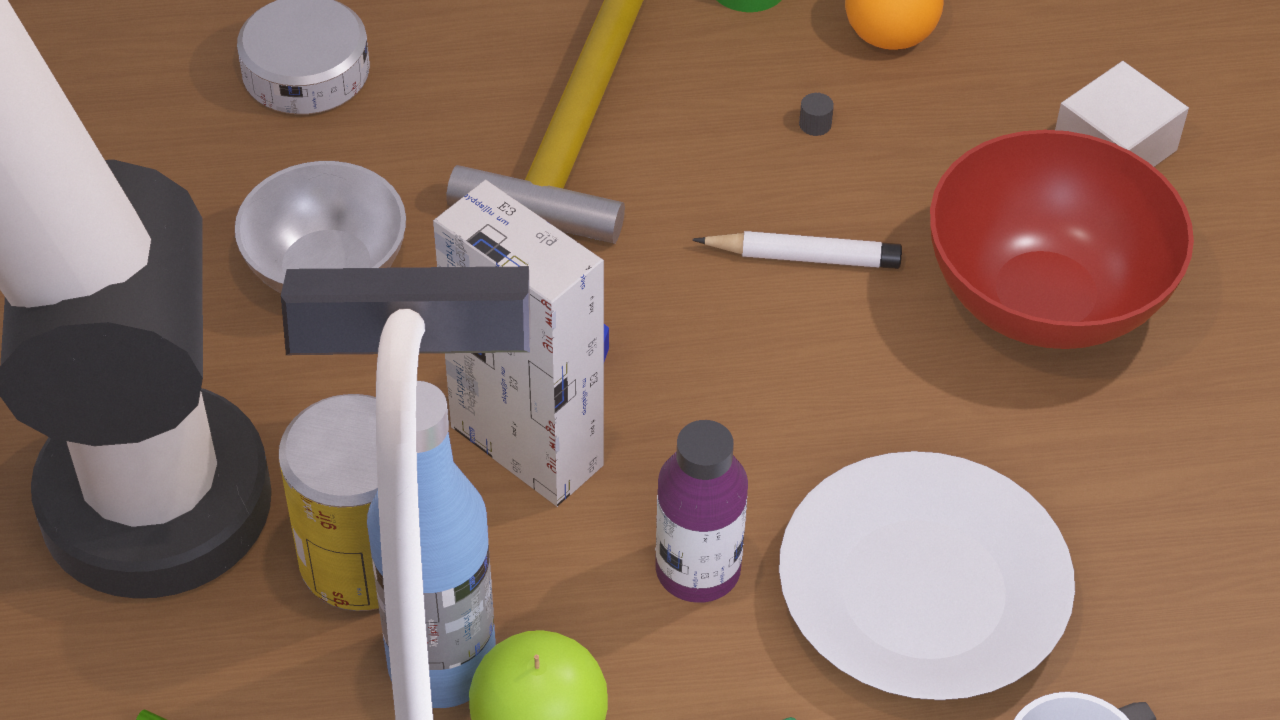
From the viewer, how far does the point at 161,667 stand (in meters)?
1.267

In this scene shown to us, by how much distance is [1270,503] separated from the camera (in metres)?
1.344

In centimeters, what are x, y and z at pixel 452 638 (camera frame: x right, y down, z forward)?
(-9.7, 14.5, 120.1)

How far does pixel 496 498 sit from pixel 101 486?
0.739ft

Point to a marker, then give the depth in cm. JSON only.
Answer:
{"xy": [809, 249], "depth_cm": 144.3}

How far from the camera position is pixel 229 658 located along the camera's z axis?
127.1 cm

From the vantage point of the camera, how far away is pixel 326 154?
150.8cm

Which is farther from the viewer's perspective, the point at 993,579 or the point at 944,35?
the point at 944,35

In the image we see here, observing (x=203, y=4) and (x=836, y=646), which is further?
(x=203, y=4)

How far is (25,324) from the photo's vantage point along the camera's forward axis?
1.130 metres

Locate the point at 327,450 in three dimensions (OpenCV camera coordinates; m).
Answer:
(-0.165, 0.048, 1.224)

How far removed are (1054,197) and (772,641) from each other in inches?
14.41

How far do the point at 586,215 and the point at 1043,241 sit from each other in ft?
0.948

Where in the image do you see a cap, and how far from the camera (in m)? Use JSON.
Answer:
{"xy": [816, 114], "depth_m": 1.509}

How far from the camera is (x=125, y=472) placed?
4.078ft

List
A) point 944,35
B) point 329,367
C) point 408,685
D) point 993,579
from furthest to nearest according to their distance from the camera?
1. point 944,35
2. point 329,367
3. point 993,579
4. point 408,685

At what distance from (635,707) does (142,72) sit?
23.09 inches

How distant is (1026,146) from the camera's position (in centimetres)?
144.4

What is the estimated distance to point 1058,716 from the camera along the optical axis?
1.164m
